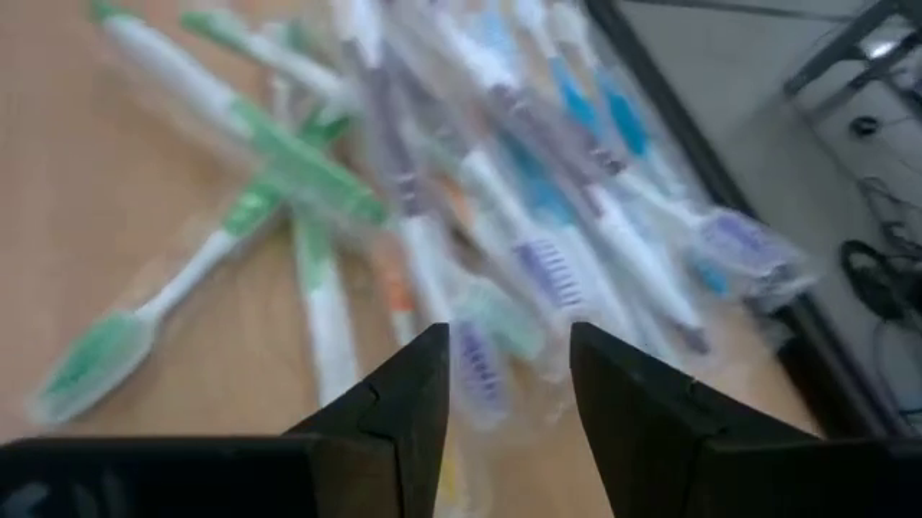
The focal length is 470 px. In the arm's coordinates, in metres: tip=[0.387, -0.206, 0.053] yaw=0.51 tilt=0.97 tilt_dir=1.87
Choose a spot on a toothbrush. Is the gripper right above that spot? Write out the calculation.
Toothbrush: at (479, 369)
Where the gripper would land: (463, 387)
Offset right in the image ≈ 0.004 m
Offset up in the image ≈ 0.006 m
Image right, in the arm's axes = (cos(yaw), sin(yaw)) = (cos(0.51), sin(0.51)) = (0.873, 0.488)
Image up, in the arm's axes = (-sin(yaw), cos(yaw)) = (-0.488, 0.873)
Move = offset right * image right + offset up * image up = 0.004 * (0.873, 0.488) + 0.006 * (-0.488, 0.873) = (0.001, 0.007) m
New position = tip + move = (0.387, -0.206) + (0.001, 0.007) = (0.388, -0.199) m
Distance to move = sqrt(0.001^2 + 0.007^2) = 0.007 m
Lined up (within 0.02 m)? 0.007 < 0.02, so yes
